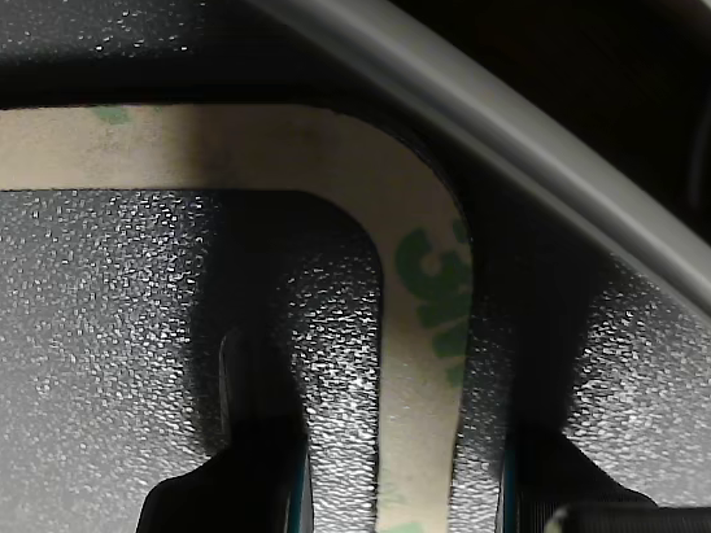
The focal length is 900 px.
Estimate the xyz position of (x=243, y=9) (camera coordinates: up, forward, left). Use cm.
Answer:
(2.9, 9.6, 1.3)

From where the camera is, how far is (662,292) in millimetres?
114

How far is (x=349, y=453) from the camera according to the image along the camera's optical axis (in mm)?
124

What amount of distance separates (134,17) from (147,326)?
0.042 m

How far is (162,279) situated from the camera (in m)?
0.112

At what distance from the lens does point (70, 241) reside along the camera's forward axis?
0.110 meters

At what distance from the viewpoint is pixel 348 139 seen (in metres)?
0.098

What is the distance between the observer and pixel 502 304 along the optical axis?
0.114 metres

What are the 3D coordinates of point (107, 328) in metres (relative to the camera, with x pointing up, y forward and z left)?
(-0.008, 0.117, 0.034)

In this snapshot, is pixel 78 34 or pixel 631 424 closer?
pixel 78 34

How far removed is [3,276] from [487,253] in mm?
65

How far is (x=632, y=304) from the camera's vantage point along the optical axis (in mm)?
115

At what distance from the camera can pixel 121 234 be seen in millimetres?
109

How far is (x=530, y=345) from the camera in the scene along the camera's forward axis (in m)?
0.117

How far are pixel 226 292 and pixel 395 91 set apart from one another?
3.3cm

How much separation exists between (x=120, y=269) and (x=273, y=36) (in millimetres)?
36

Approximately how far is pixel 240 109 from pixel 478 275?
0.037 m

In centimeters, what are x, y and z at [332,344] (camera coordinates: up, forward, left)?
(-1.0, 11.5, 0.3)

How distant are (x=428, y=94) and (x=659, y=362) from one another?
0.166 ft
